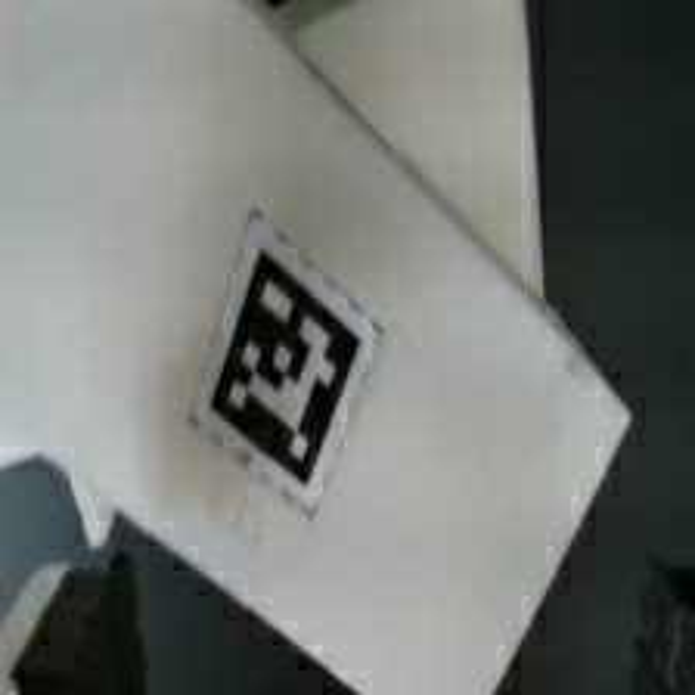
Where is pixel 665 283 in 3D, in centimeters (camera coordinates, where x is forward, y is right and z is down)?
(27.9, 17.7, -1.9)

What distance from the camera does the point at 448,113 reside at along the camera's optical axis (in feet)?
0.37

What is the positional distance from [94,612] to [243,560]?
29mm

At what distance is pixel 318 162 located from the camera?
0.08 m

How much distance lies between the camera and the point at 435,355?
0.287 feet

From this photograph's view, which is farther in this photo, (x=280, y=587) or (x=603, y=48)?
(x=603, y=48)

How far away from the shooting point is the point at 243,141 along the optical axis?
78 mm

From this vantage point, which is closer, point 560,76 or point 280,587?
point 280,587

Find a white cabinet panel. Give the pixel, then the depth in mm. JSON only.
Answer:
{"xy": [435, 218], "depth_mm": 83}

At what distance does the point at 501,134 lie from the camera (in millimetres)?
114

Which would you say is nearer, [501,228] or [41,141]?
[41,141]

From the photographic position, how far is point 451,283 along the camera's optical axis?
8.5cm

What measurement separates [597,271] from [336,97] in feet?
0.78

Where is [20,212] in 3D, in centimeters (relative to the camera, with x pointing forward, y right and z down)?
(7.6, -5.2, -1.1)

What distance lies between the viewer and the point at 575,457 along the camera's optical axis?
0.309 ft

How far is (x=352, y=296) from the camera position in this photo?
0.08 m

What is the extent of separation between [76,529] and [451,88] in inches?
9.18

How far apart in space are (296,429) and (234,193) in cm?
2.6
